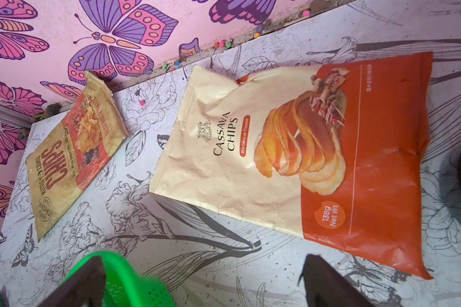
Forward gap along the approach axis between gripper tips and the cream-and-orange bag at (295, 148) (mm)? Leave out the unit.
164
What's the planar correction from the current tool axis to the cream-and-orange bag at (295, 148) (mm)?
right 101; down 31
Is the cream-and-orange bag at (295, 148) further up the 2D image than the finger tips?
yes
